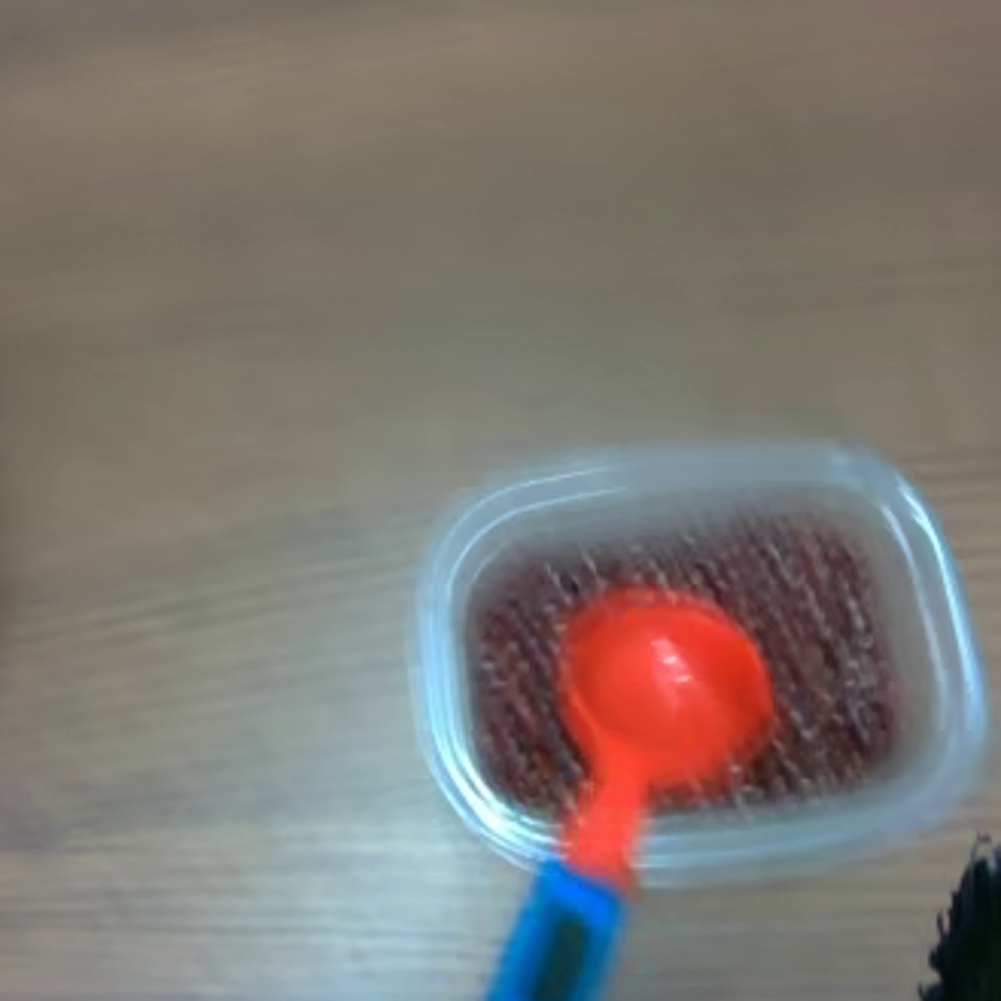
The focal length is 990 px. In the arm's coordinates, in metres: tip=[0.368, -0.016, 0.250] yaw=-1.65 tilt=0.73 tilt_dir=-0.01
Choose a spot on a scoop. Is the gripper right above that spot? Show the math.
Scoop: pixel (667, 683)
Going straight down, the gripper lands at: (517, 868)
Offset right in the image: about 0.050 m
Offset up in the image: about 0.059 m
Image right, in the arm's axes = (cos(yaw), sin(yaw)) = (cos(-1.65), sin(-1.65)) = (-0.079, -0.997)
Image up, in the arm's axes = (-sin(yaw), cos(yaw)) = (0.997, -0.079)
Move = offset right * image right + offset up * image up = 0.050 * (-0.079, -0.997) + 0.059 * (0.997, -0.079) = (0.055, -0.055) m
Goal = tip + move = (0.368, -0.016) + (0.055, -0.055) = (0.423, -0.071) m
Length of the move = sqrt(0.055^2 + (-0.055)^2) = 0.078 m
Lined up (within 0.02 m)? 0.078 >= 0.02, so no
